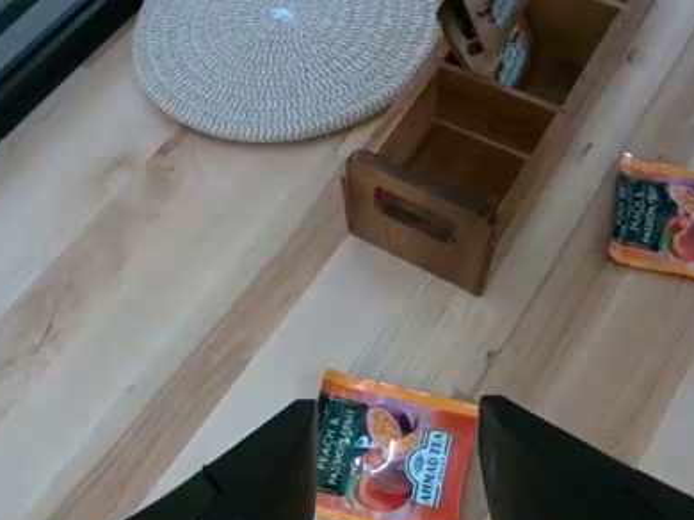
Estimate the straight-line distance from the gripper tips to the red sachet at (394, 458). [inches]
~5.9 inches

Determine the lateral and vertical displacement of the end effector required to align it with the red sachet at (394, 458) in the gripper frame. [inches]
right: 0.4 inches and down: 3.4 inches

